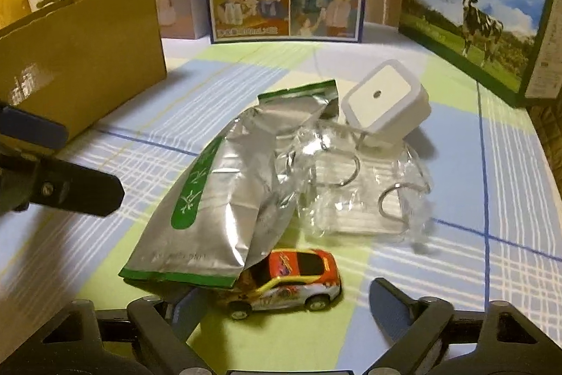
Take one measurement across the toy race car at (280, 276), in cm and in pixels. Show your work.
True size ≈ 2.9 cm
Edges: (277, 248), (284, 308)
Size in the image = √((284 − 277)² + (308 − 248)²) = 60 px
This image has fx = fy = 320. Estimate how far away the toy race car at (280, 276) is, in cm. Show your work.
Depth = focal length × true size / size in the image = 320 × 2.9 / 60 = 15.5 cm
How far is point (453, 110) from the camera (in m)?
0.298
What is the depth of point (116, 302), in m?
0.155
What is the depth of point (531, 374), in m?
0.047
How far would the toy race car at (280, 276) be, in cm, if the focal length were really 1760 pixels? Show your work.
Depth = focal length × true size / size in the image = 1760 × 2.9 / 60 = 85.1 cm
